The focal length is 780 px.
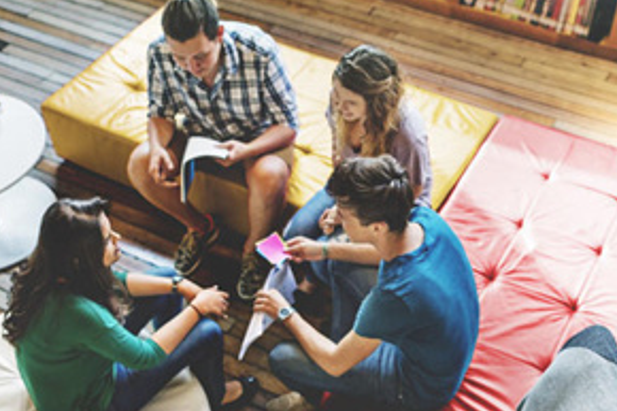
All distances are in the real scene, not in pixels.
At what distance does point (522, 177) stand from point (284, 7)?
228 centimetres

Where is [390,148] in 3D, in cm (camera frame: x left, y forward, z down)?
(-28, 274, -19)

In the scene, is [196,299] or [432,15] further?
[432,15]

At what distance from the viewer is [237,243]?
11.5 feet

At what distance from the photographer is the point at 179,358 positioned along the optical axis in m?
2.46

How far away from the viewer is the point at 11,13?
487 cm

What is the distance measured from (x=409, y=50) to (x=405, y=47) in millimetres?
30

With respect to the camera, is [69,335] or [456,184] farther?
[456,184]

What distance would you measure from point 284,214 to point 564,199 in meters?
1.12

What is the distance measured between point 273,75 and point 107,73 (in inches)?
42.0

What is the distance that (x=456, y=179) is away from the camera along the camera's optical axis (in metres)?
3.28

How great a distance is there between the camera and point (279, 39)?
15.4ft

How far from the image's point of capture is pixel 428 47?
460 centimetres

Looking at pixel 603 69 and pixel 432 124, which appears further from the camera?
pixel 603 69

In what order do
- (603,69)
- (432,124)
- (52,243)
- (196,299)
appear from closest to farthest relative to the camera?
(52,243), (196,299), (432,124), (603,69)

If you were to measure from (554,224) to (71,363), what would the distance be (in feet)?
6.10

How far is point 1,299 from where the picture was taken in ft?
10.8

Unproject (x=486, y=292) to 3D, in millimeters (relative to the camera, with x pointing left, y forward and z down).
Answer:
(-639, 2771, 316)

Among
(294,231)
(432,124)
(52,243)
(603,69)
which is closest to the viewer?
(52,243)

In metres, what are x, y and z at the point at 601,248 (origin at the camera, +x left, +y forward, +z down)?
(-1.10, 2.91, 0.16)

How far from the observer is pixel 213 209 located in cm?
343

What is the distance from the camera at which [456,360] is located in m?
2.24

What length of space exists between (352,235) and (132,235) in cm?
166
